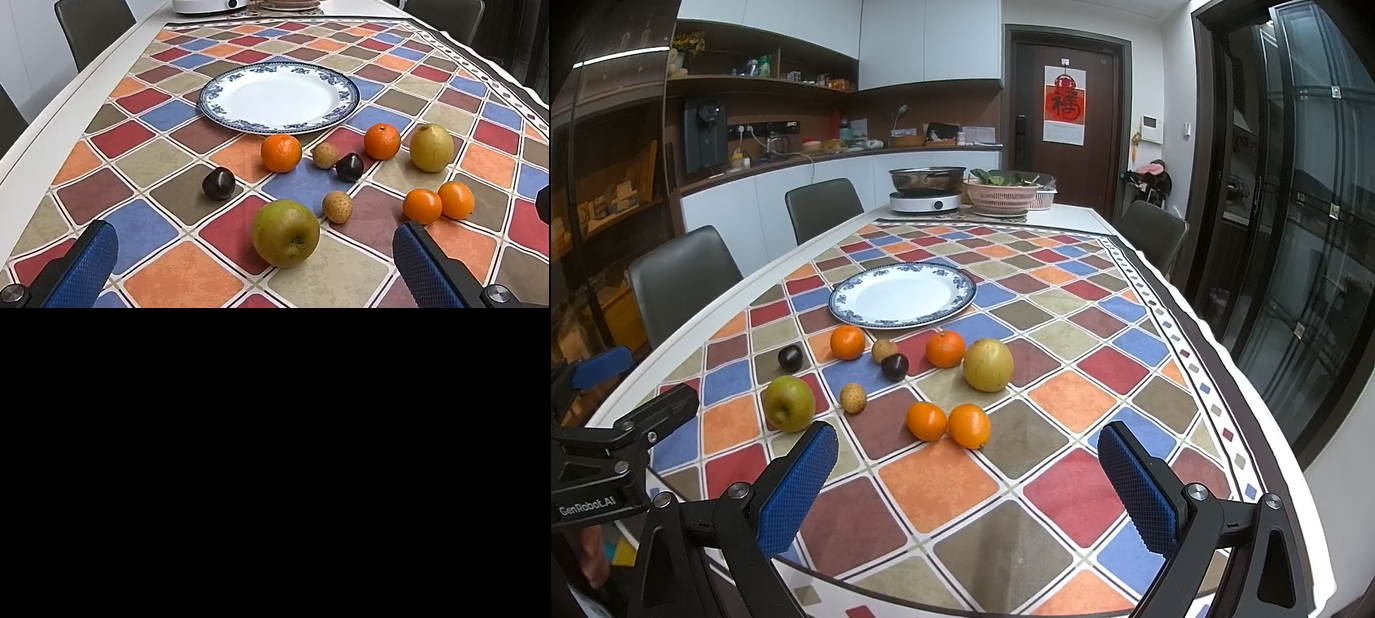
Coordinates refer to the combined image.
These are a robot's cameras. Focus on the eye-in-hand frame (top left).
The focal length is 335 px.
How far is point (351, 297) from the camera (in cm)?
20.6
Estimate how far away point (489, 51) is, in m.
1.87
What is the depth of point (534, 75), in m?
1.20
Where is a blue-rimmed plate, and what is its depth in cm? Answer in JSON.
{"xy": [278, 97], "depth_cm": 46.5}
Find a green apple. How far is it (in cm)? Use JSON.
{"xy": [285, 233], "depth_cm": 21.6}
